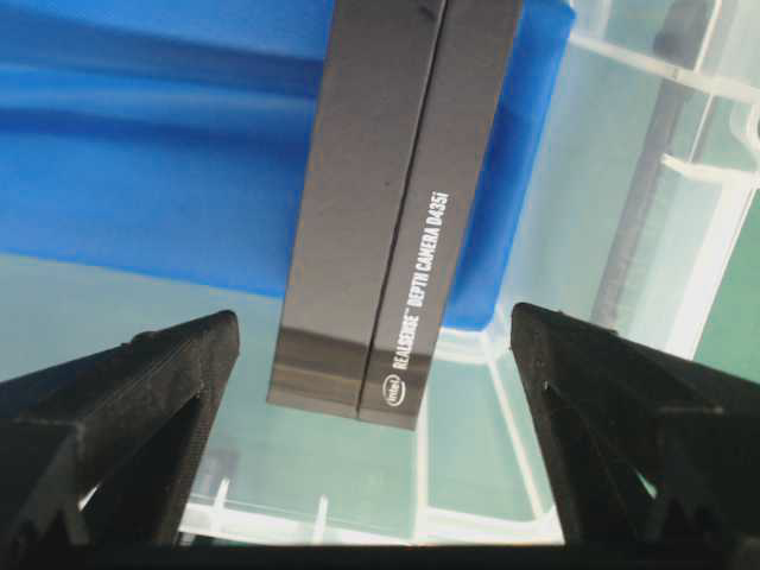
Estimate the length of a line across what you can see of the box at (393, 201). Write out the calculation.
Actual size ~ 5.1 cm
Opposite edges: (304, 185), (469, 215)
Size in the image = sqrt((469 - 304)**2 + (215 - 185)**2) = 168 px
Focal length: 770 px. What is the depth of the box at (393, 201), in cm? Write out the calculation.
Distance from the camera = focal length * actual size / size in the image = 770 * 5.1 / 168 = 23.4 cm
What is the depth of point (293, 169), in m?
0.32
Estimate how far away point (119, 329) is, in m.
0.37
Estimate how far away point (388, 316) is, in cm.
24.8
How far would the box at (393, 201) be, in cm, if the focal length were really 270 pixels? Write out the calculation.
Distance from the camera = focal length * actual size / size in the image = 270 * 5.1 / 168 = 8.2 cm
